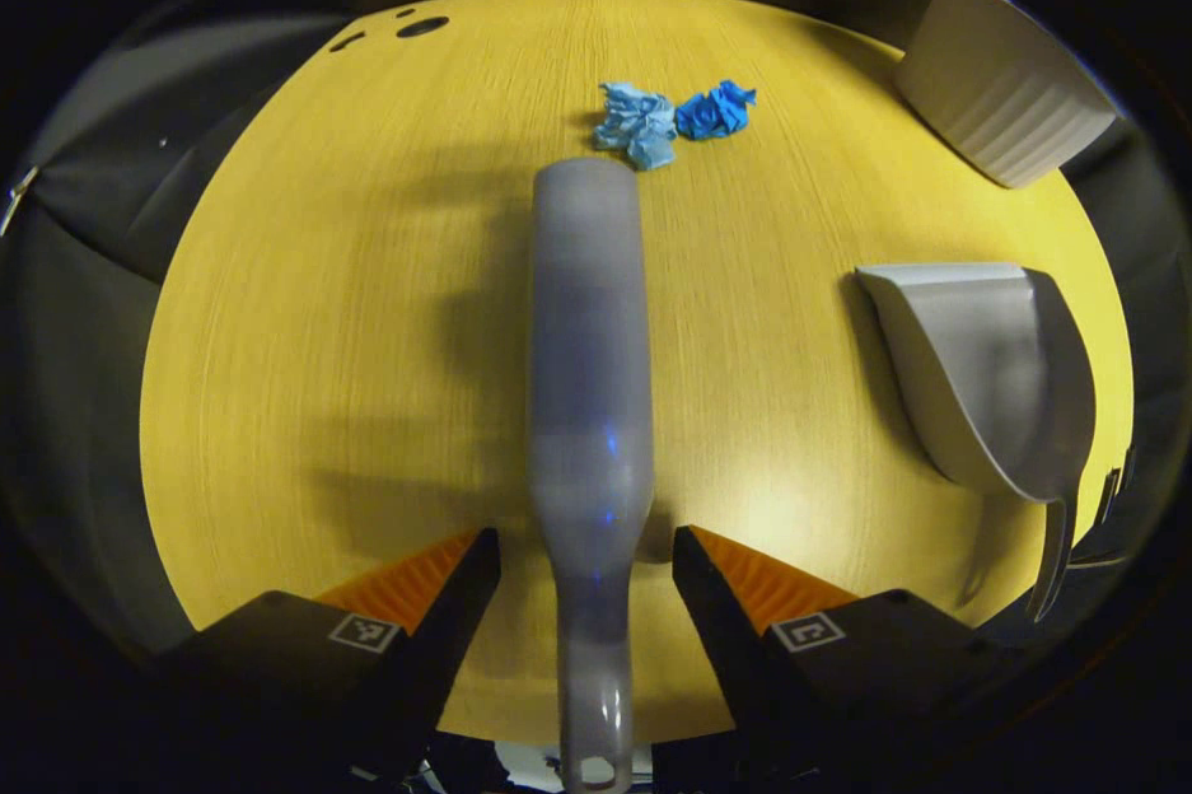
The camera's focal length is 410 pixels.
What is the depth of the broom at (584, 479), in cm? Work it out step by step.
Real size ≈ 3.7 cm
Edge pixels: (527, 479), (653, 479)
Size in the image = 653 - 527 = 126 px
Depth = focal length * real size / size in the image = 410 * 3.7 / 126 = 12.0 cm
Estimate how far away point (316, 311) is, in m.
0.169
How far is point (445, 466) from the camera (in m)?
0.153
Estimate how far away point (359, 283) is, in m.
0.171
